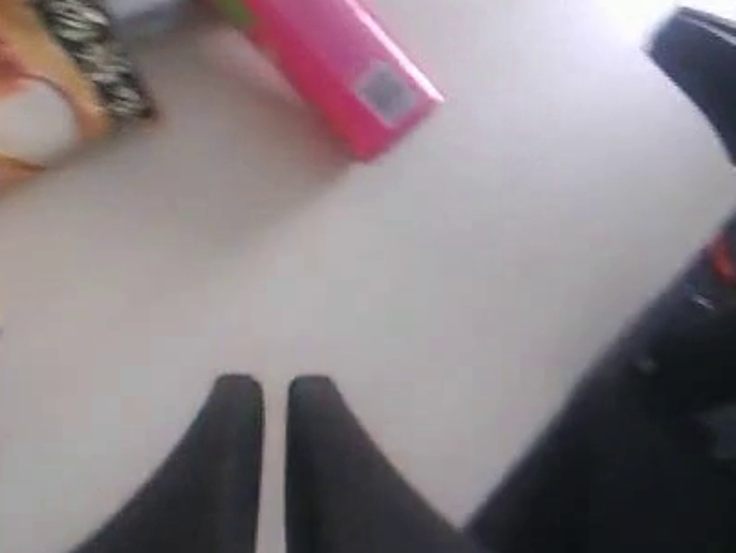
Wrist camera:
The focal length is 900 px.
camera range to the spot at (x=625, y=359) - 60.5 centimeters
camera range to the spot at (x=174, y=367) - 46.9 centimeters
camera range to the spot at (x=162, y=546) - 7.5 centimeters
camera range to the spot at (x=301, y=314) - 51.4 centimeters
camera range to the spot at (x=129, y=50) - 52.4 centimeters
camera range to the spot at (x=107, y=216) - 48.3 centimeters
